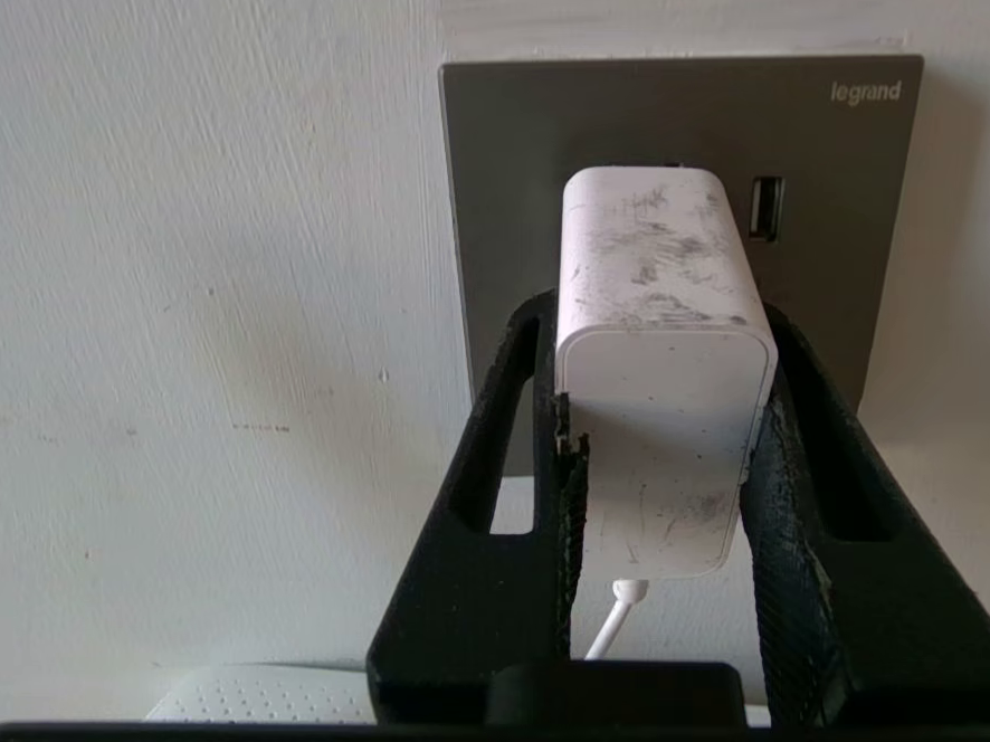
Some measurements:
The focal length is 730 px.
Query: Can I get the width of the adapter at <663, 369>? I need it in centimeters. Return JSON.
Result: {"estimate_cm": 3.0}
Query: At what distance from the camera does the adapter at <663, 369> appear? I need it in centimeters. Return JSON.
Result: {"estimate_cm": 10.1}
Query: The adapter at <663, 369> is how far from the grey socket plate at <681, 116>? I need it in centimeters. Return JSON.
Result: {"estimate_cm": 6.1}
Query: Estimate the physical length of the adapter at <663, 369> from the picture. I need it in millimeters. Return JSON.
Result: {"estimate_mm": 74}
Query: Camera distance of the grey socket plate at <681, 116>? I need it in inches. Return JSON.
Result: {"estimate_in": 5.5}
